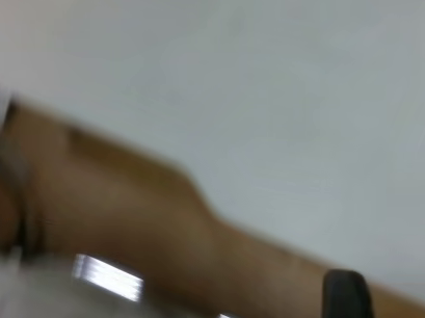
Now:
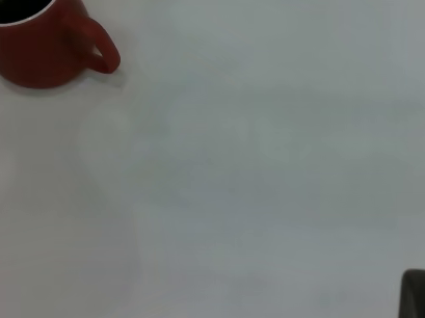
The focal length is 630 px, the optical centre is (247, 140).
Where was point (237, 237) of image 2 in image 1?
[376, 124]
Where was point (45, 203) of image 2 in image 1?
[201, 47]
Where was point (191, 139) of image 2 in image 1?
[352, 11]
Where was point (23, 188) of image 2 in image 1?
[183, 28]
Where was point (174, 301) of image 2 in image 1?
[303, 171]
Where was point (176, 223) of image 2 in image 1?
[319, 97]
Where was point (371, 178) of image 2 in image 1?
out of view
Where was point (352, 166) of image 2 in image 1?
out of view
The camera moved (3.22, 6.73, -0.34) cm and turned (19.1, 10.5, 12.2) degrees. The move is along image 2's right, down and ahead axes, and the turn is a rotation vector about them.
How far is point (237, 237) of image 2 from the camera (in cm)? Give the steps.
Match in image 1: (376, 124)
Lens distortion: small
Corrected for the turn = (376, 124) rotated by (-19.1, -10.5, -12.2) degrees = (278, 322)
Shift in y = 322 − 237 = 85 px
Pixels from centre = 322 − 140 = 182 px
Depth = (focal length × move down − pixels from centre × move ahead) / shift = (630 × 6.73 − 182 × (-0.34)) / 85 = (4239.9 − (-61.88)) / 85 = 4301.78 / 85 = 50.6 cm
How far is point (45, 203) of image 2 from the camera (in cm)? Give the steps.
Match in image 1: (201, 47)
Lens distortion: small
Corrected for the turn = (201, 47) rotated by (-19.1, -10.5, -12.2) degrees = (84, 284)
Shift in y = 284 − 203 = 81 px
Pixels from centre = 284 − 140 = 144 px
Depth = (focal length × move down − pixels from centre × move ahead) / shift = (630 × 6.73 − 144 × (-0.34)) / 81 = (4239.9 − (-48.96)) / 81 = 4288.86 / 81 = 52.9 cm
